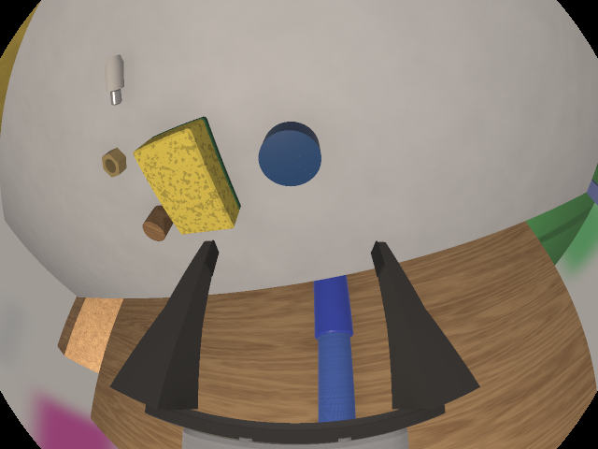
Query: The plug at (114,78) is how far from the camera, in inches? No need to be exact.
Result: 4in
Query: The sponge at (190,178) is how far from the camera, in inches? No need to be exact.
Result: 6in
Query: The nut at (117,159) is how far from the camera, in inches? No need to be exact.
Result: 6in
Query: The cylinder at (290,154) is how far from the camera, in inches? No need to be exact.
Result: 6in
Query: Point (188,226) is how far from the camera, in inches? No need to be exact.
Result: 7in
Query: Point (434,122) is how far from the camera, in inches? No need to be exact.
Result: 5in
